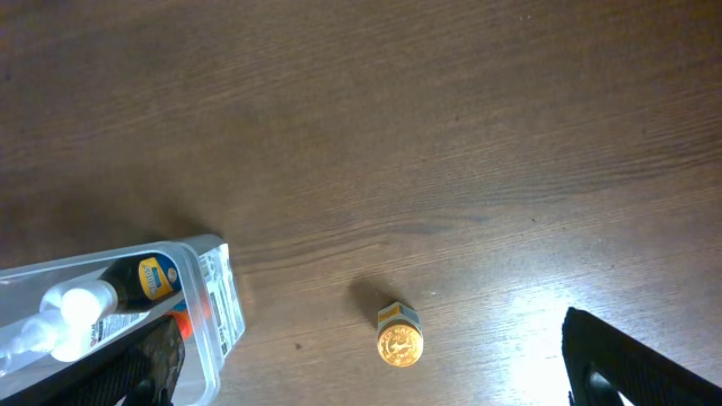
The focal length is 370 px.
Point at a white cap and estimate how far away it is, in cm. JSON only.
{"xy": [88, 303], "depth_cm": 25.6}
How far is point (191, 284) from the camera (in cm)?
27.2
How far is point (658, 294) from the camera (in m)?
0.348
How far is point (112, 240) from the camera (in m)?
0.374
